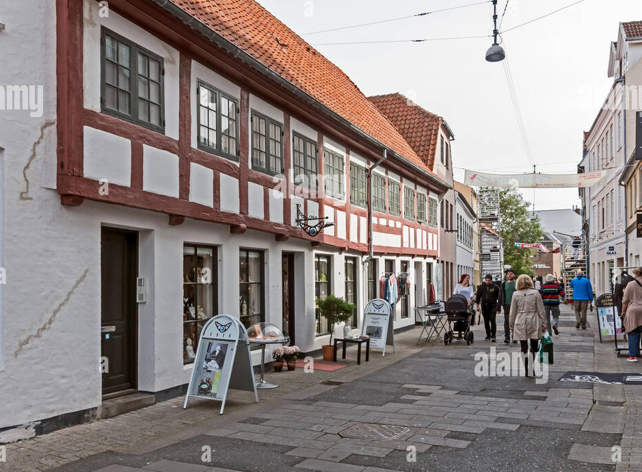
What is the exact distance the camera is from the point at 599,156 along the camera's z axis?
3754 centimetres

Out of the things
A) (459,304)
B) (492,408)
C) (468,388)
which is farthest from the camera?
(459,304)

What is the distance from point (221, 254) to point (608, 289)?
28436 millimetres

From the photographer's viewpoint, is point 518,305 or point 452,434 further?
point 518,305

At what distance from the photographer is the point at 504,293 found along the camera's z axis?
1786 cm

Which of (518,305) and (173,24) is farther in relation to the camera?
(518,305)

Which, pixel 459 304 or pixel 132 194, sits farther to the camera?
pixel 459 304

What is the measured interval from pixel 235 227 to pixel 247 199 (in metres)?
0.62

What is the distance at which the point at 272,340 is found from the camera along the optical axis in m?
10.4

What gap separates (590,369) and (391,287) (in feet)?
25.8

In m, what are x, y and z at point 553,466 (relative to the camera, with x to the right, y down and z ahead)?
(2.03, 2.01, 6.09)

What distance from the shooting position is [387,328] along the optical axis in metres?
14.7

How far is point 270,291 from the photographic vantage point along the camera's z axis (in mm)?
12827

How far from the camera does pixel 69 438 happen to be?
712cm

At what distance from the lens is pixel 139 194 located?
8664mm

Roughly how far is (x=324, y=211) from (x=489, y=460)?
960cm

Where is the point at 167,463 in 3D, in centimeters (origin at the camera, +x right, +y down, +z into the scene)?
(-137, 202, 615)

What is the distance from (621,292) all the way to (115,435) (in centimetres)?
1372

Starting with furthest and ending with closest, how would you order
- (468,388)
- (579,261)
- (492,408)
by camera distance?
1. (579,261)
2. (468,388)
3. (492,408)

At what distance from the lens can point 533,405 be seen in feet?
29.2

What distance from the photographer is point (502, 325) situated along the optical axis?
2441cm

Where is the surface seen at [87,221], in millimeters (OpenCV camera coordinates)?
(-2715, -171, 7947)

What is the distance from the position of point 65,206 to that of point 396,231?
48.3 ft
